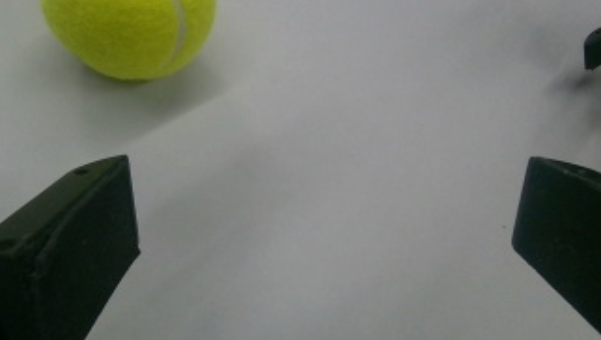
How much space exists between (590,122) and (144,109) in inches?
10.97

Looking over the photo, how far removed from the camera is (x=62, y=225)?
0.065 m

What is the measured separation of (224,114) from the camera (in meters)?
0.187

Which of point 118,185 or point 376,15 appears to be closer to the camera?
point 118,185

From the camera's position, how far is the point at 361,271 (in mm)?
175

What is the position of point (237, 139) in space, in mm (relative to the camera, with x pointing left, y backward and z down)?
(29, -183, -14)

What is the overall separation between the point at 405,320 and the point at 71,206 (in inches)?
5.68

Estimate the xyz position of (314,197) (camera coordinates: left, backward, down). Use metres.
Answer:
(-0.006, -0.183, 0.012)

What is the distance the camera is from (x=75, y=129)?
0.161 metres

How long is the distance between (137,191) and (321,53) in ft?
0.408

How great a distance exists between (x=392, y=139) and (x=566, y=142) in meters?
0.125

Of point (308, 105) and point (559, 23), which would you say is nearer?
point (308, 105)

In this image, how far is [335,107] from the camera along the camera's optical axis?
0.688 feet

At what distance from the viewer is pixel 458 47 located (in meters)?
0.265

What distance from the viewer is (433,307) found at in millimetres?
179

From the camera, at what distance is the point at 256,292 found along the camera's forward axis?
15.7 cm

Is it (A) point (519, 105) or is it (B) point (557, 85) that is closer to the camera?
(A) point (519, 105)

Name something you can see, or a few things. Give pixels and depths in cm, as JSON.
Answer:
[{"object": "ball", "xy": [127, 4], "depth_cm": 13.1}]
